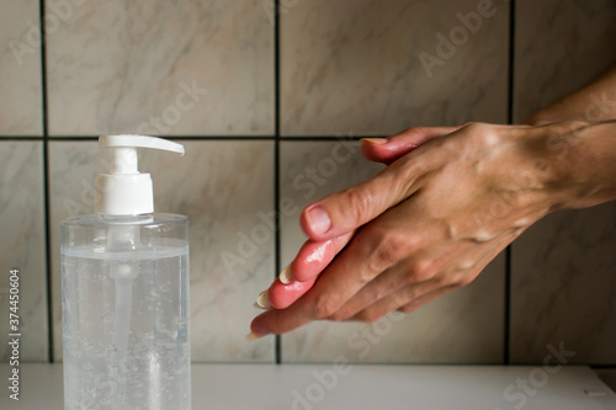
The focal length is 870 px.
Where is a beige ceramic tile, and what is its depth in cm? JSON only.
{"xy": [213, 232], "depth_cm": 58.7}
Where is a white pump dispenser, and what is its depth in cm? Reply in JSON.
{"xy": [127, 292], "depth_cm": 47.7}
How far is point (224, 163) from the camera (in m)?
0.583
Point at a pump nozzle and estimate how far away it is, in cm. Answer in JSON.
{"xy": [127, 175], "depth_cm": 45.6}
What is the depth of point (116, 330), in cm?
47.5
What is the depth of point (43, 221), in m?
0.585
